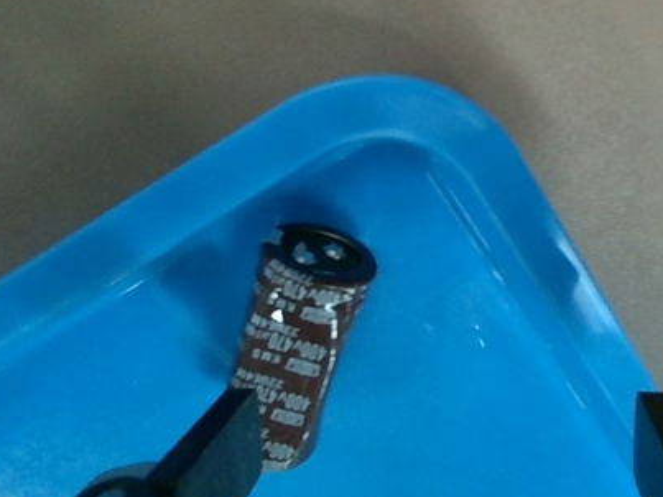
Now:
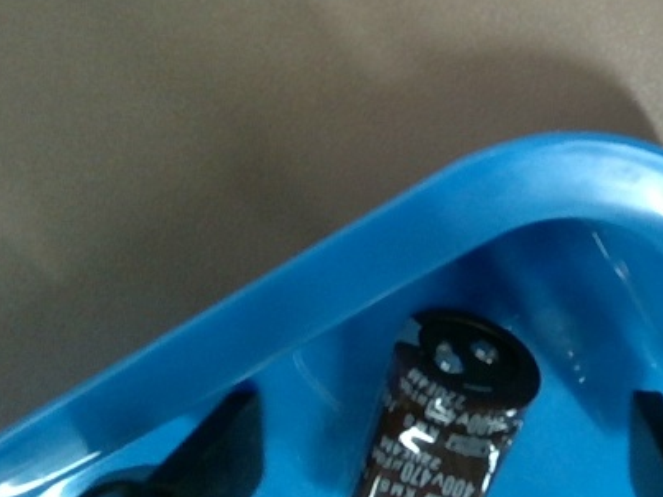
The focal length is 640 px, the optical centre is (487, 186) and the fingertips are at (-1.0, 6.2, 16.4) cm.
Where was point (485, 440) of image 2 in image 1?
[331, 310]
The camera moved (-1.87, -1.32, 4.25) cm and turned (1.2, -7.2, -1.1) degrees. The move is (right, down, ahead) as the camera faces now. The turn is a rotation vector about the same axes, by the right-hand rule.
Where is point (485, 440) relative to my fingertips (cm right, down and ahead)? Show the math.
Same point in image 1: (331, 310)
Lens distortion: small
Corrected for the turn = (331, 310) rotated by (-1.2, 7.2, 1.1) degrees = (411, 319)
Shift in y = 319 − 440 = -121 px
Pixels from centre = 319 − 186 = 133 px
Depth = (focal length × move down − pixels from centre × move ahead) / shift = (640 × (-1.32) − 133 × 4.25) / (-121) = (-844.8 − 565.25) / (-121) = -1410.05 / (-121) = 11.7 cm
Right of the camera = (x − centre x) × depth / focal length = (485 − 487) × 11.7 / 640 = 0.0 cm
Down from the camera = (y − centre y) × depth / focal length = (440 − 186) × 11.7 / 640 = 4.6 cm
Offset = (right, down, depth) − fingertips = (0.0, 4.6, 11.7) − (-1.0, 6.2, 16.4) = (1.0, -1.6, -4.7) cm
Between the fingers? no
